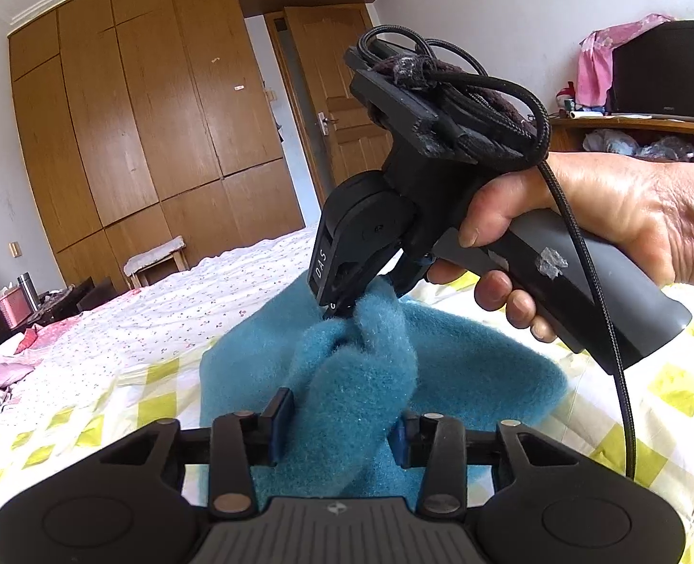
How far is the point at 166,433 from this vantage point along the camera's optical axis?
0.079 meters

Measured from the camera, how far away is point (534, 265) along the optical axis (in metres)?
0.131

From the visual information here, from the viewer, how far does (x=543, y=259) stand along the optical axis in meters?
0.126

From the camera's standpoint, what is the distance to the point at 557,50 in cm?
131.7

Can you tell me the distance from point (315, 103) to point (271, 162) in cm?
68.7

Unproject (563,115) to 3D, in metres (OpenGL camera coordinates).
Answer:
(1.059, 0.847, -1.380)

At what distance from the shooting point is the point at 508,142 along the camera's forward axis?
0.113 meters

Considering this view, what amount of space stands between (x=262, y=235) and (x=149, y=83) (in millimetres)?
1230

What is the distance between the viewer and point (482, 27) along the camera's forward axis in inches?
65.92

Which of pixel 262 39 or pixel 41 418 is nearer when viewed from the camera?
pixel 41 418

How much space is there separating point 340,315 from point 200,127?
2098 millimetres

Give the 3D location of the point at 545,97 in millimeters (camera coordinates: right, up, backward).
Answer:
(1084, 1040, -1550)

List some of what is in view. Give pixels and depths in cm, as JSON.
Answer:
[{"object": "wooden door", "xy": [333, 93], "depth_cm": 243.9}, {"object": "tall wooden wardrobe", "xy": [141, 116], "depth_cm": 169.9}]

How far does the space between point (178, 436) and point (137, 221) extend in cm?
218.1

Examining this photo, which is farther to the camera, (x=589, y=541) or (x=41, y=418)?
(x=41, y=418)

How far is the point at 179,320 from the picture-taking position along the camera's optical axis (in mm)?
642

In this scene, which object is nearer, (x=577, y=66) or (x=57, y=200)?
(x=577, y=66)

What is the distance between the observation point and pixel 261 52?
89.96 inches
